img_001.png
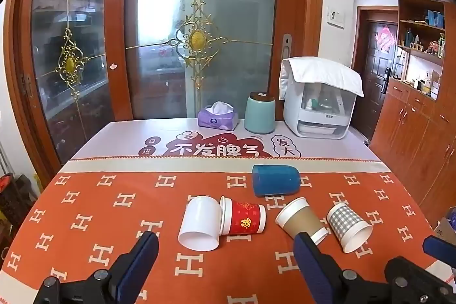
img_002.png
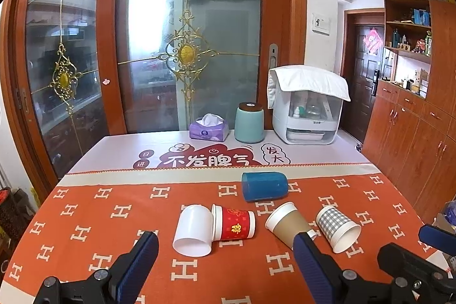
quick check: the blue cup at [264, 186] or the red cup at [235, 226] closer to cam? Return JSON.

{"answer": "red cup"}

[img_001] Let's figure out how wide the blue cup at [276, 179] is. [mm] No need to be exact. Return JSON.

{"answer_mm": 70}

